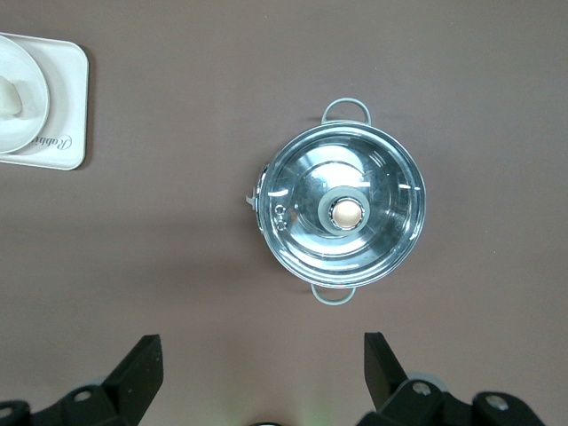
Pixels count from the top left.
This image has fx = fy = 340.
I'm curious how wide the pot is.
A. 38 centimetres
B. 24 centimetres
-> B
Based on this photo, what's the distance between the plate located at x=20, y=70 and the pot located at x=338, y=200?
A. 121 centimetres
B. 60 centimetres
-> B
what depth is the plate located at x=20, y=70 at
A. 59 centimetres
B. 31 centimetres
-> A
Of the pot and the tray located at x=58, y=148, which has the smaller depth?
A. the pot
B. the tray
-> A
